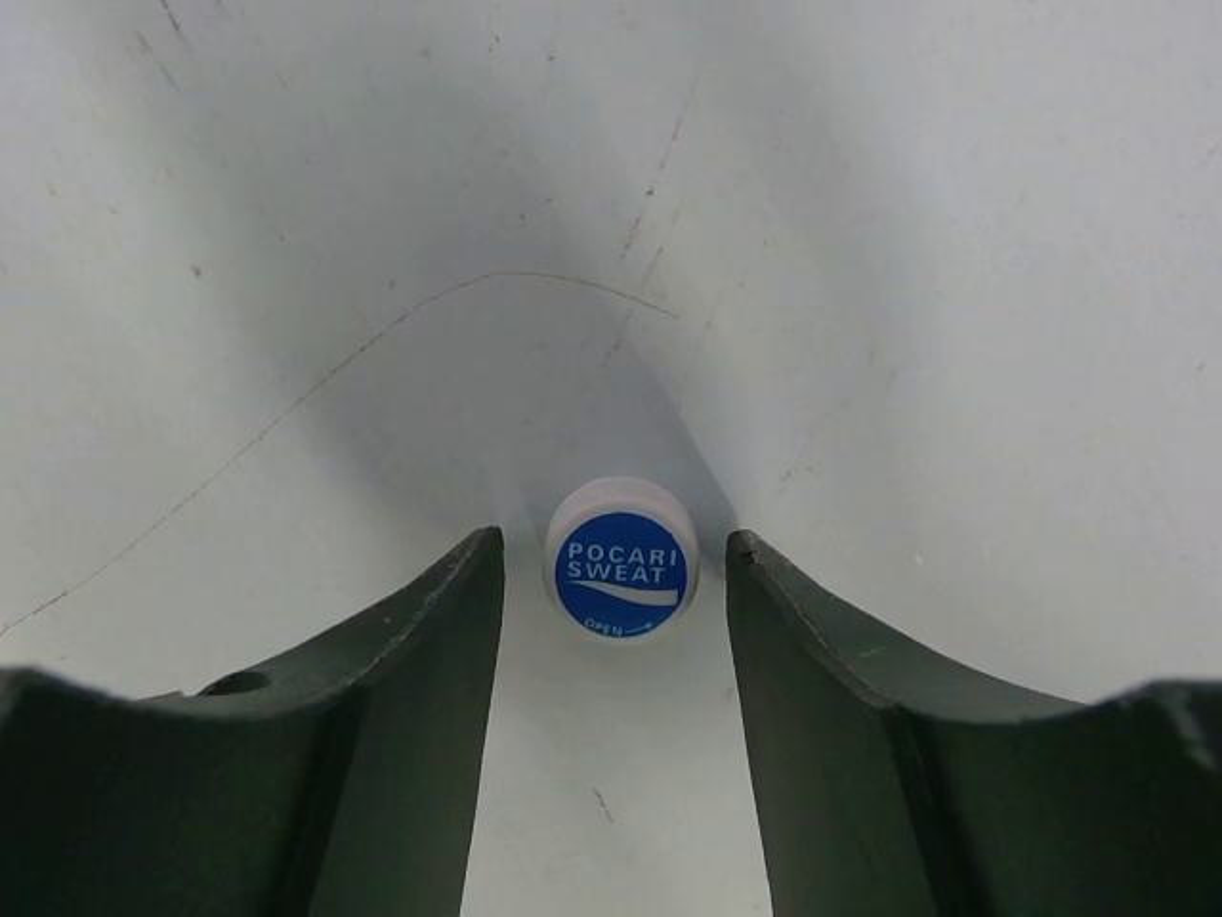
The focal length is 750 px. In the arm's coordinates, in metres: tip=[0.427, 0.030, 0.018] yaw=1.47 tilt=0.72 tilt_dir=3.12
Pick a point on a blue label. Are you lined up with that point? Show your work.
Blue label: pixel (621, 568)
Spot straight below the gripper: (613, 547)
Gap right in the picture ~ 0.002 m
Gap up in the picture ~ 0.001 m
Picture right, in the arm's axes = (cos(yaw), sin(yaw)) = (cos(1.47), sin(1.47)) = (0.101, 0.995)
Picture up, in the arm's axes = (-sin(yaw), cos(yaw)) = (-0.995, 0.101)
Move = gap right * picture right + gap up * picture up = 0.002 * (0.101, 0.995) + 0.001 * (-0.995, 0.101) = (-0.001, 0.002) m
New position = tip + move = (0.427, 0.030) + (-0.001, 0.002) = (0.426, 0.032) m
Distance to move = sqrt((-0.001)**2 + 0.002**2) = 0.002 m
Lined up (within 0.02 m)? 0.002 < 0.02, so yes
